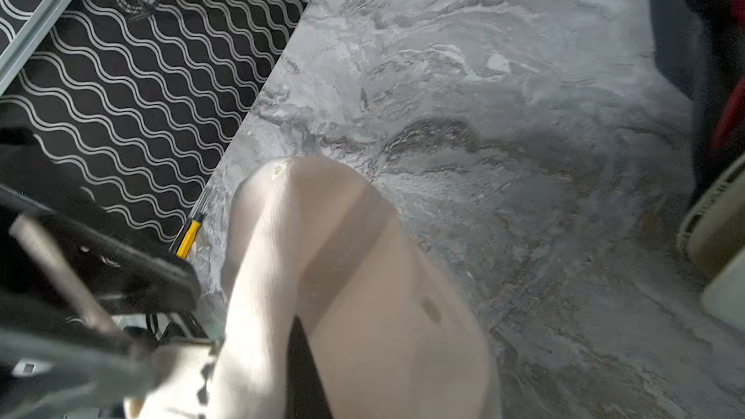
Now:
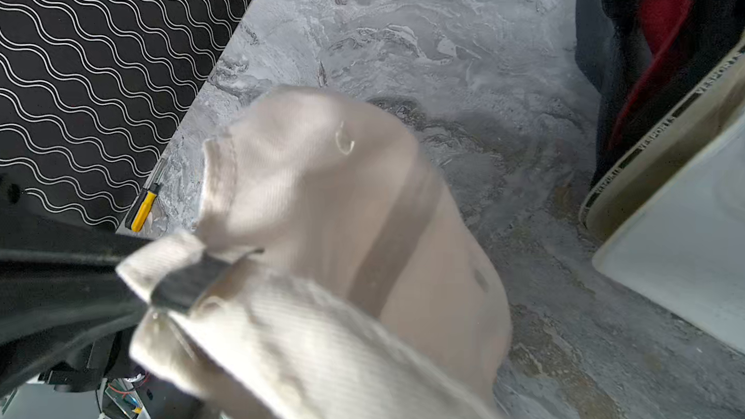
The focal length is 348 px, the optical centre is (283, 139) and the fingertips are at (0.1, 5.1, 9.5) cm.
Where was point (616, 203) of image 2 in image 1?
[726, 229]
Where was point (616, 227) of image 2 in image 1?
[728, 259]
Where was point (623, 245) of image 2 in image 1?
[740, 284]
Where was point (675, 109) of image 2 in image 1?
out of view
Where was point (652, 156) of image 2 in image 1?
out of view
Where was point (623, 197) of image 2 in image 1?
[734, 220]
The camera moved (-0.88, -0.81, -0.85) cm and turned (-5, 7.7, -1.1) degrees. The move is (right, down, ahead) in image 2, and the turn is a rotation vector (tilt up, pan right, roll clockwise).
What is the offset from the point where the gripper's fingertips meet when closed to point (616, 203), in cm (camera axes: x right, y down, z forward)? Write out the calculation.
In image 1: (726, 229)
Lens distortion: small
Without the rotation = (726, 229) rotated by (5, -7.7, 1.1) degrees = (614, 194)
Parallax in y = 194 - 203 = -9 px, too small to triangulate
Estimated depth ~ 22.9 cm
Right of the camera ~ 22.1 cm
Down from the camera ~ 4.0 cm
From the fingertips = (right, down, depth) - fingertips = (22.1, 4.0, 22.9) - (0.1, 5.1, 9.5) = (22.0, -1.1, 13.4) cm
Between the fingers? no
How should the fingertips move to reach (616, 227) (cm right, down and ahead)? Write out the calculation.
In image 1: (728, 259)
Lens distortion: small
Without the rotation = (728, 259) rotated by (5, -7.7, 1.1) degrees = (612, 219)
Parallax in y = 219 - 227 = -8 px, too small to triangulate
Estimated depth ~ 23.6 cm
Right of the camera ~ 22.7 cm
Down from the camera ~ 5.6 cm
From the fingertips = (right, down, depth) - fingertips = (22.7, 5.6, 23.6) - (0.1, 5.1, 9.5) = (22.6, 0.5, 14.1) cm
Between the fingers? no
